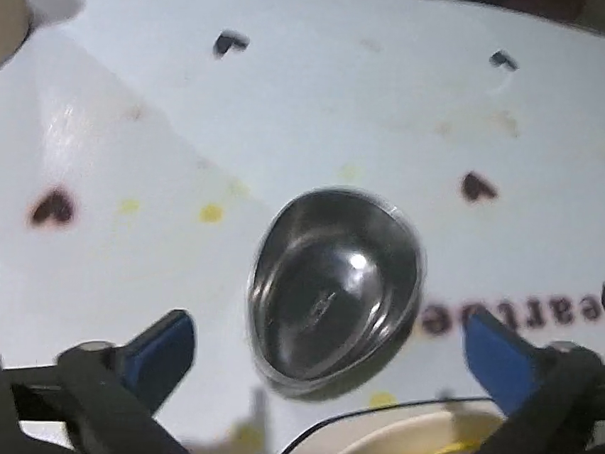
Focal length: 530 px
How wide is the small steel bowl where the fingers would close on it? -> The width of the small steel bowl is 8.7 cm.
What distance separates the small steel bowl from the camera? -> The camera's distance to the small steel bowl comes out to 28.5 cm.
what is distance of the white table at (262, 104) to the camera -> The camera's distance to the white table comes out to 37.8 cm.
